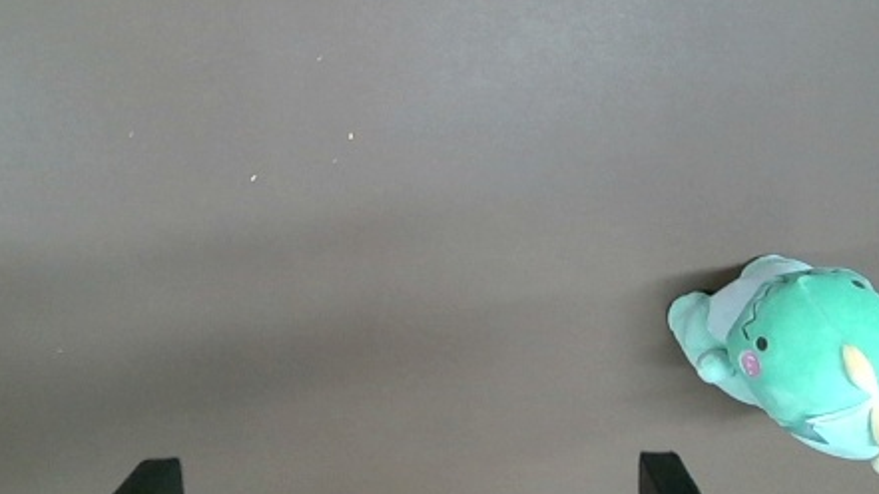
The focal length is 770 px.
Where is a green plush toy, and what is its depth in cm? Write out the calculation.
Pixel: (798, 339)
Endpoints: (767, 411), (854, 273)
Span in the image = sqrt((854 - 767)^2 + (411 - 273)^2) = 163 px
Real span: about 9.6 cm
Distance from the camera = focal length * real span / span in the image = 770 * 9.6 / 163 = 45.3 cm
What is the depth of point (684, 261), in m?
0.600
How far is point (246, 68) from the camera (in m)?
0.581
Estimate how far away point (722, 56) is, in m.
0.584
